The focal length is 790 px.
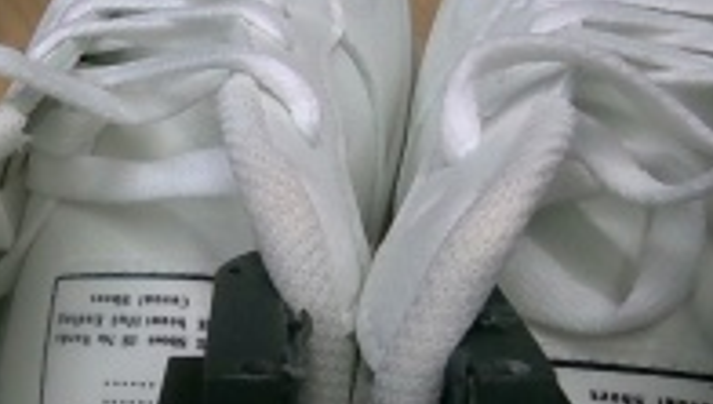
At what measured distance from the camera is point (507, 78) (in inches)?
5.70

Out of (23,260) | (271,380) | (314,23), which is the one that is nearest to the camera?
(271,380)

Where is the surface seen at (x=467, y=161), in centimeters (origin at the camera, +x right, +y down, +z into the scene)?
(1.6, -0.6, 12.0)

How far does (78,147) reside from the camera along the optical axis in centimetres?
15.1

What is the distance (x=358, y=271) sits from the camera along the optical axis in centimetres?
10.3

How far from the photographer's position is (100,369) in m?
0.132

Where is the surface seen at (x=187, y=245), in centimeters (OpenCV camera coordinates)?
(-3.1, 0.8, 14.1)

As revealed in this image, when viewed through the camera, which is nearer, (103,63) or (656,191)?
(656,191)

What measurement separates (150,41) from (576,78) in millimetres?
82

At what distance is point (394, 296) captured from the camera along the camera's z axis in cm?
9.4

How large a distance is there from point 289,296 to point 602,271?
0.219 feet

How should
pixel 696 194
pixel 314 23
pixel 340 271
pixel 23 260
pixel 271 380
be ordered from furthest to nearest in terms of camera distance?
pixel 314 23
pixel 23 260
pixel 696 194
pixel 340 271
pixel 271 380

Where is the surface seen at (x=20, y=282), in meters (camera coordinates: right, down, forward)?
(-0.064, 0.015, 0.144)

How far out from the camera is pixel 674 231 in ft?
0.435

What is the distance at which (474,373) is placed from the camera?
0.078 meters

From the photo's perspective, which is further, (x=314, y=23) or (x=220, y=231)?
(x=314, y=23)

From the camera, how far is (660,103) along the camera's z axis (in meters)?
0.137

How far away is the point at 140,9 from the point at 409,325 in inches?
4.22

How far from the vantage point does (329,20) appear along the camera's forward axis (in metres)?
0.171

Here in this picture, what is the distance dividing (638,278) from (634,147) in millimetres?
23

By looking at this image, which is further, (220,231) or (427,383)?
(220,231)

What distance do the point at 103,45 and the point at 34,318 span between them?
0.058 metres
